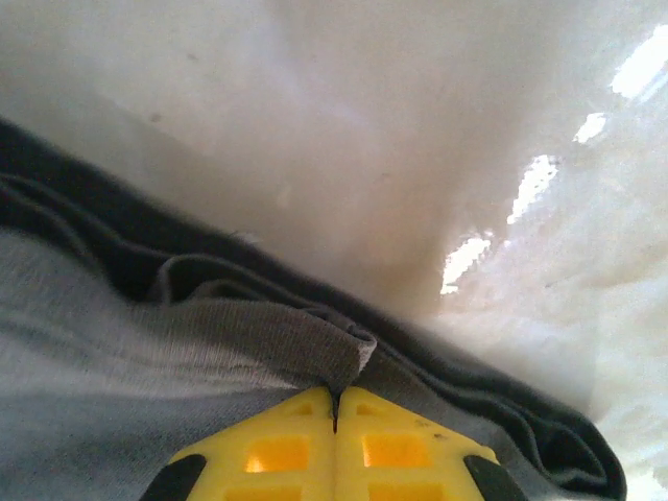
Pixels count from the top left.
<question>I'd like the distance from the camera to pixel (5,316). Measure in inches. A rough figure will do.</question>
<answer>3</answer>
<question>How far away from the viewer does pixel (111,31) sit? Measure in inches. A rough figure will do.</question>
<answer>3</answer>
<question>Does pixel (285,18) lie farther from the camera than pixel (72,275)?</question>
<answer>no</answer>
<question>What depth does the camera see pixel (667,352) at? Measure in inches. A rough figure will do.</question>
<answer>4</answer>
